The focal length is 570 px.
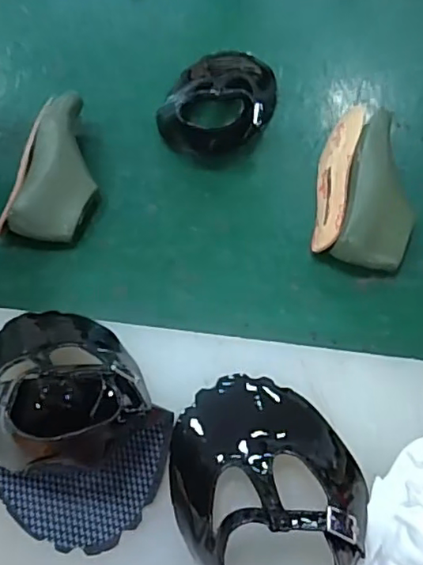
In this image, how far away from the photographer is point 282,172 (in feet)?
2.154

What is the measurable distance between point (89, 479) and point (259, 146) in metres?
0.417

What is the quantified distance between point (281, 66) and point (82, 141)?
272 mm

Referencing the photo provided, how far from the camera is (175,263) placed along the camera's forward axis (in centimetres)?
61.0

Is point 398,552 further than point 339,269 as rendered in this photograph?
No

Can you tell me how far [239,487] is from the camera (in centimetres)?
45.1

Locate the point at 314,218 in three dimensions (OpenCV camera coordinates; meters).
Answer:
(0.112, -0.070, 0.619)

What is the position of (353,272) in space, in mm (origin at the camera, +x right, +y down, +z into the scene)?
(146, -10, 582)

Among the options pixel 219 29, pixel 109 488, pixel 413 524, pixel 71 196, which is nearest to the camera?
pixel 413 524

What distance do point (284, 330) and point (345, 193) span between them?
155 mm

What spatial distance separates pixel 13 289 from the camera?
0.601 metres

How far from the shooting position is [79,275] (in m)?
0.601

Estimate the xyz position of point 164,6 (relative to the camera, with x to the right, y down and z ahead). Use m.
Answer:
(-0.068, -0.400, 0.821)

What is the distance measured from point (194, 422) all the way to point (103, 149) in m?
0.357

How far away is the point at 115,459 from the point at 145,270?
214 millimetres

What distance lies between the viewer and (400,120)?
667mm

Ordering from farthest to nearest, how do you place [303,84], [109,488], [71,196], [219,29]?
1. [219,29]
2. [303,84]
3. [71,196]
4. [109,488]

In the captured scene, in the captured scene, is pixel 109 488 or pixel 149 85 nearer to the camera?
pixel 109 488

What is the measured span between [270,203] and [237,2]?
0.358 metres

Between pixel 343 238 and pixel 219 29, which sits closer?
pixel 343 238

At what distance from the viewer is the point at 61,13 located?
82.7 centimetres

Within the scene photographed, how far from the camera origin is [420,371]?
1.603 feet

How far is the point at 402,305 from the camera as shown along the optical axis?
1.847 feet
